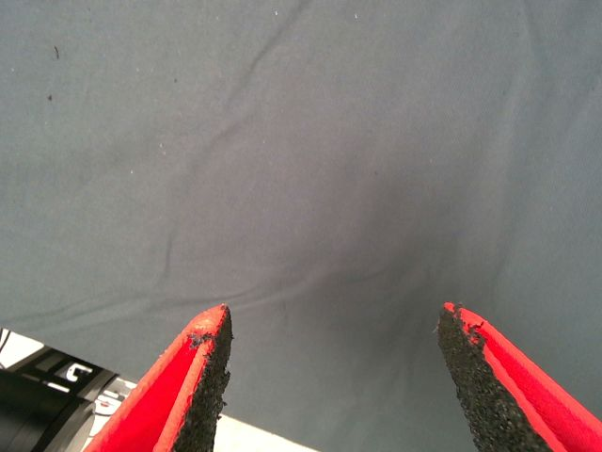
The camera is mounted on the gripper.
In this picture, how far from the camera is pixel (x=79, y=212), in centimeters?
21.1 cm
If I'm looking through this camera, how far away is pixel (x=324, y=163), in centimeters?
20.1 cm
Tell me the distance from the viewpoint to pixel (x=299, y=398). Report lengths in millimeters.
245 mm
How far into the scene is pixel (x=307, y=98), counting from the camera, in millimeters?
191 mm
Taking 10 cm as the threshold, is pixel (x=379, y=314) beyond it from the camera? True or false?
True
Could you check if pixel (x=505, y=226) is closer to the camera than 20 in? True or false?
True
